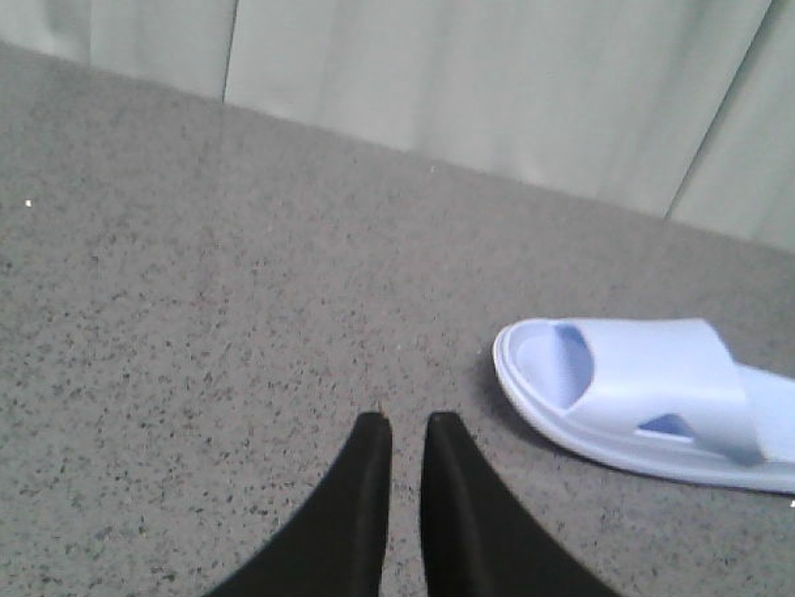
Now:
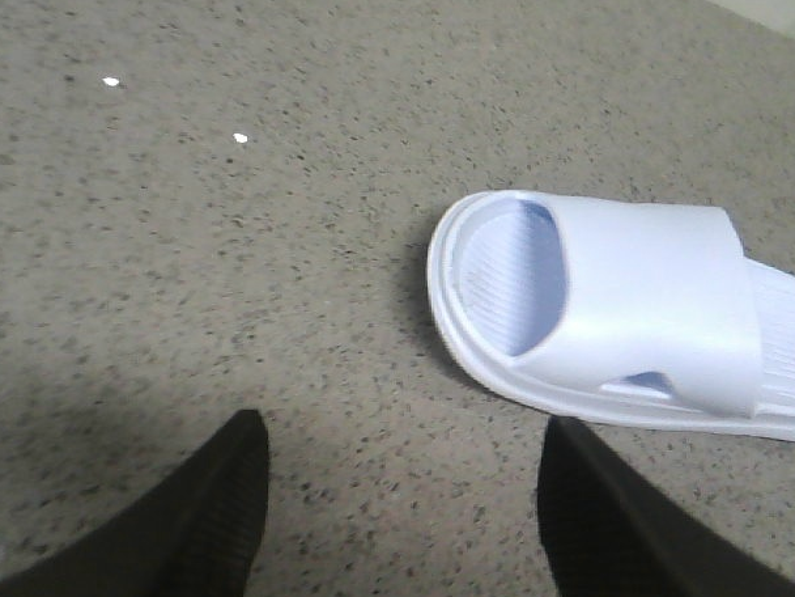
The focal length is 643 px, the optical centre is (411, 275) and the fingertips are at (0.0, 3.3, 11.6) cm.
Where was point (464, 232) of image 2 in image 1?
[515, 339]
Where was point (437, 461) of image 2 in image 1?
[522, 490]
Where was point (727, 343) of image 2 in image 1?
[721, 391]
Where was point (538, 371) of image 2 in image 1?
[585, 417]
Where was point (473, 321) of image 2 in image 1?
[533, 387]
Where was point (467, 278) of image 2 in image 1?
[523, 366]
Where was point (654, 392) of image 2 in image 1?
[680, 437]
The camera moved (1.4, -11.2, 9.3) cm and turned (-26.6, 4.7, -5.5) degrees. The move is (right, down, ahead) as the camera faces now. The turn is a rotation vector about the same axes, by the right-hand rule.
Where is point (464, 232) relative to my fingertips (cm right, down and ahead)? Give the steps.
Match in image 1: (515, 339)
Lens distortion: small
Corrected for the turn = (515, 339) rotated by (26.6, -4.7, 5.5) degrees = (473, 38)
Shift in y = 38 - 232 = -194 px
Pixels from centre = 38 - 275 = -237 px
Depth = (focal length * move down - pixels from centre * move ahead) / shift = (643 * (-11.2) - (-237) * 9.3) / (-194) = (-7201.6 - (-2204.1)) / (-194) = -4997.5 / (-194) = 25.8 cm
Right of the camera = (x - centre x) * depth / focal length = (464 - 411) * 25.8 / 643 = 2.1 cm
Down from the camera = (y - centre y) * depth / focal length = (232 - 275) * 25.8 / 643 = -1.7 cm
Offset = (right, down, depth) - fingertips = (2.1, -1.7, 25.8) - (0.0, 3.3, 11.6) = (2.1, -5.0, 14.2) cm
Would the fingertips close on that exact spot? no
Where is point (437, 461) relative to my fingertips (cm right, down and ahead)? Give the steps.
Match in image 1: (522, 490)
Lens distortion: small
Corrected for the turn = (522, 490) rotated by (26.6, -4.7, 5.5) degrees = (458, 190)
Shift in y = 190 - 461 = -271 px
Pixels from centre = 190 - 275 = -85 px
Depth = (focal length * move down - pixels from centre * move ahead) / shift = (643 * (-11.2) - (-85) * 9.3) / (-271) = (-7201.6 - (-790.5)) / (-271) = -6411.1 / (-271) = 23.7 cm
Right of the camera = (x - centre x) * depth / focal length = (437 - 411) * 23.7 / 643 = 1.0 cm
Down from the camera = (y - centre y) * depth / focal length = (461 - 275) * 23.7 / 643 = 6.9 cm
Offset = (right, down, depth) - fingertips = (1.0, 6.9, 23.7) - (0.0, 3.3, 11.6) = (1.0, 3.6, 12.1) cm
Would the fingertips close on that exact spot? no
